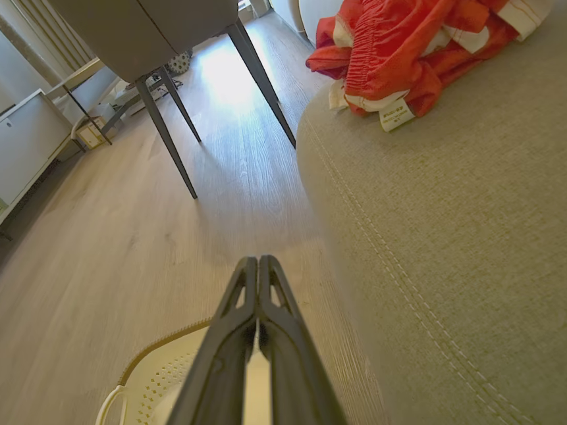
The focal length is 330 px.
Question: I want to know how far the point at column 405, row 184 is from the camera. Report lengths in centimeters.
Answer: Depth: 25.0 cm.

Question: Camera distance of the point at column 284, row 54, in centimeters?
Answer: About 190.4 cm from the camera.

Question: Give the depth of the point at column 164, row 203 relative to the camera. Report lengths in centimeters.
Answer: Close to 118.9 cm.

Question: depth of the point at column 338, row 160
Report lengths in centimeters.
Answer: The depth is 32.4 cm.

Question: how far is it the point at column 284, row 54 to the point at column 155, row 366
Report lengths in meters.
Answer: Around 1.846 m, point to point.

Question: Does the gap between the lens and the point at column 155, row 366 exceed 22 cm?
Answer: yes

